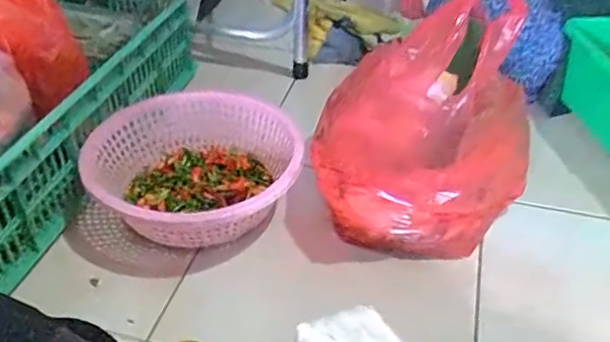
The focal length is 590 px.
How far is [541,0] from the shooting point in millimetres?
752

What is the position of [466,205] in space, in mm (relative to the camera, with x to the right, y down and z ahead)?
(164, 35, 595)

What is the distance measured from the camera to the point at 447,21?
0.479 meters

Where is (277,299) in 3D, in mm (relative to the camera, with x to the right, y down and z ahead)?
(-28, 131, 601)

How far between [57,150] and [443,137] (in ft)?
1.318

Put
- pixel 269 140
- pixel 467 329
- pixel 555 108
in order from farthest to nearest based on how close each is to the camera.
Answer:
pixel 555 108, pixel 269 140, pixel 467 329

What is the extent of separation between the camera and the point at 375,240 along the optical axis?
2.088 feet

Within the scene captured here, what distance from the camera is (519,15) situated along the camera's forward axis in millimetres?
479

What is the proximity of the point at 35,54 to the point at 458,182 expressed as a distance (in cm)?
45.4

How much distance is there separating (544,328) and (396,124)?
0.257 m

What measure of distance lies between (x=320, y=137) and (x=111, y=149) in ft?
0.842

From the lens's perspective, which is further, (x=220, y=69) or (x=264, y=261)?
(x=220, y=69)

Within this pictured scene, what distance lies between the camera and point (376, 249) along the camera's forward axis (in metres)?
0.640

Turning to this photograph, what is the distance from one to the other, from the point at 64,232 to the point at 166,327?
0.187 metres

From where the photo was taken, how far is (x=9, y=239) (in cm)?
58.1

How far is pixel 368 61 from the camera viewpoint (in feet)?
2.035

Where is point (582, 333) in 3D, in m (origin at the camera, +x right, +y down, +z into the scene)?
(0.274, 0.161, 0.579)

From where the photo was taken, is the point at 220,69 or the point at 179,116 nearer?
the point at 179,116

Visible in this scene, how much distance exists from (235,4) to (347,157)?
2.393 feet

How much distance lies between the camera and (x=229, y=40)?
38.38 inches

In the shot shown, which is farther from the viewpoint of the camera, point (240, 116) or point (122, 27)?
point (122, 27)

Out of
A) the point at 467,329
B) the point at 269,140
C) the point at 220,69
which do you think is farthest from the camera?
the point at 220,69

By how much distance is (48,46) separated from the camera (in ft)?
2.045
